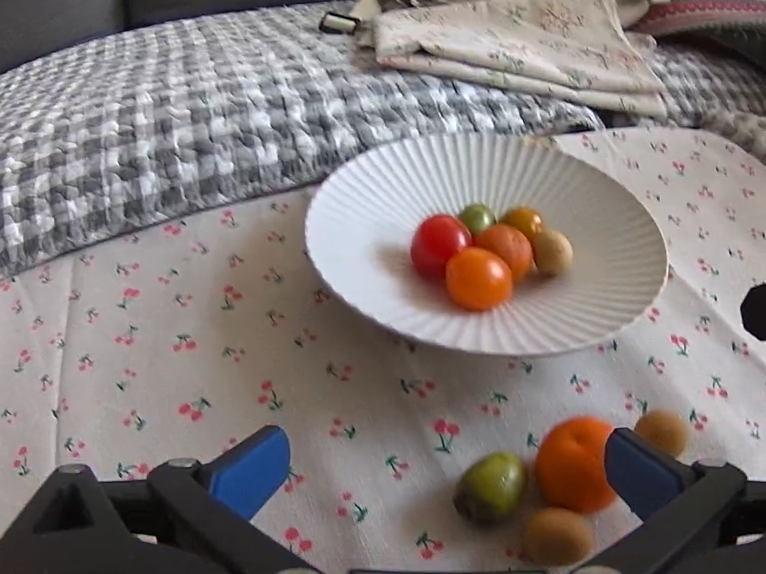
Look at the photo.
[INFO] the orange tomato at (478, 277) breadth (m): 0.035
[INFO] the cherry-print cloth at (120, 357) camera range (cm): 25.5
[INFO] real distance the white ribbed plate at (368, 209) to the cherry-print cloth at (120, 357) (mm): 181
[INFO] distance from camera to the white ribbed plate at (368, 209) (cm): 32.0
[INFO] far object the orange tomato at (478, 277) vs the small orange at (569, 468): orange tomato
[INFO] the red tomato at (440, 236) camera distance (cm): 28.7
